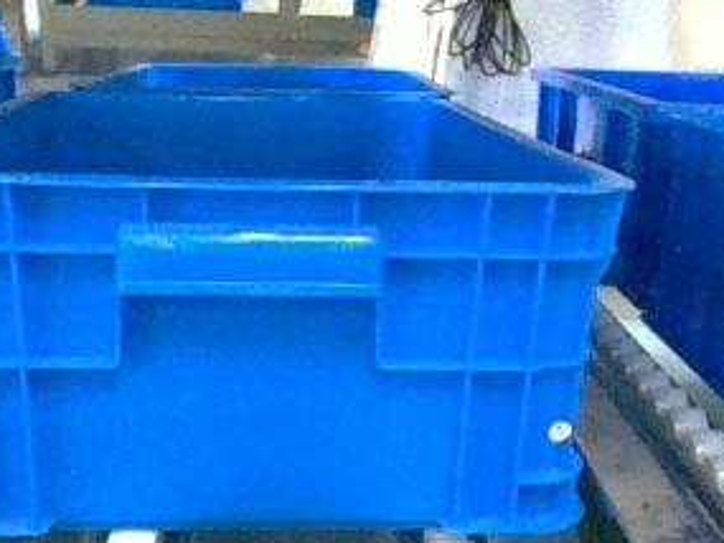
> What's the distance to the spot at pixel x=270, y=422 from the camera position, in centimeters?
It's about 44.2 cm away.
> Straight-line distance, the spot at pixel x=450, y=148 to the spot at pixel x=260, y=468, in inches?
approx 14.7 in
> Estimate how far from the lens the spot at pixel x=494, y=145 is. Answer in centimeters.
Close to 64.2 cm.
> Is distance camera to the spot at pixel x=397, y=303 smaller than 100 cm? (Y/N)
Y
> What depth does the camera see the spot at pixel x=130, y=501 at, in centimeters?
Depth: 44.7 cm.
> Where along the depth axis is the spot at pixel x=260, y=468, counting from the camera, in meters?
That's 0.448 m.
